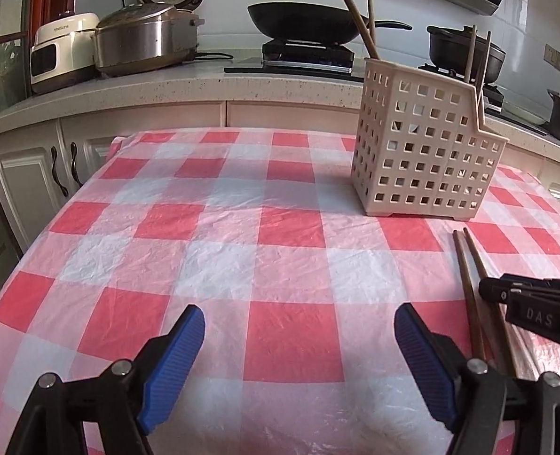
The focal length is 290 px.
**Question:** Figure out whether the surface at (125, 331) or the surface at (500, 380) is nearer the camera.
**Answer:** surface at (500, 380)

**Question:** Depth estimate for the surface at (120, 333), please. Give it in cm. A rough figure will do.
**Answer:** 16

**Question:** What distance separates the surface at (383, 354) from the camera (cm)? A rough figure will do.
**Answer:** 16

**Question:** What's the depth of the surface at (90, 334) in this frame (cm)? A rough figure will do.
**Answer:** 15

**Question:** What depth does the camera see the surface at (163, 289) at (cm)? A rough figure will do.
**Answer:** 19

**Question:** What's the distance from my viewpoint to the surface at (160, 218) (cm)? A rough figure will do.
**Answer:** 26

**Question:** Taking depth into account, what's the distance between the surface at (383, 354) and the surface at (163, 289) (cm)? A rough figure will do.
**Answer:** 15

